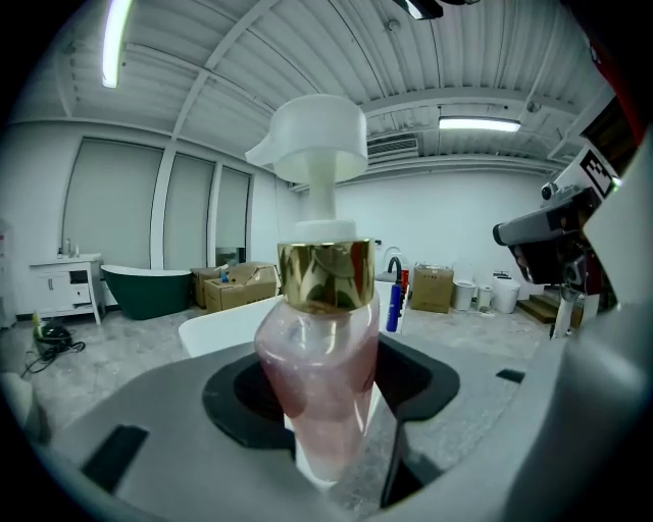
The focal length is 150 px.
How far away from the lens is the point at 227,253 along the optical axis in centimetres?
302.2

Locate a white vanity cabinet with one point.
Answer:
[67, 285]

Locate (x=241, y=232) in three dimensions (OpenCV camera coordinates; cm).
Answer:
(-201.4, -63.3, 329.0)

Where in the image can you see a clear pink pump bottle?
(313,357)

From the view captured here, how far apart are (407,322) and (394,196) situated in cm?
265.7

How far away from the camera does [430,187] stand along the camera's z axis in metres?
2.736

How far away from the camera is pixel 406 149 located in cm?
228.2

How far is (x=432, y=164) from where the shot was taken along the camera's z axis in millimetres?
2353

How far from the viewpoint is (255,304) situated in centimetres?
82.4

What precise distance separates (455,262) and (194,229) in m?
4.939

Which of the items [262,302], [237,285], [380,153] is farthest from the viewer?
[380,153]

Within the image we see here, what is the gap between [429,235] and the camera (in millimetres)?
2837

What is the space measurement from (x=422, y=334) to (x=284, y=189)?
453.4 cm

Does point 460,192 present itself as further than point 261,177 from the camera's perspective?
No

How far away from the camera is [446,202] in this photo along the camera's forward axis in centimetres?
259.5

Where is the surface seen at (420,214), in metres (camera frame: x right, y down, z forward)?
(1.960, -0.961, 2.898)

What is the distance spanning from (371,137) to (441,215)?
80.40 inches

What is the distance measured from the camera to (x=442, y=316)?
193.4 centimetres

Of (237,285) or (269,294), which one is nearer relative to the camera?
(237,285)
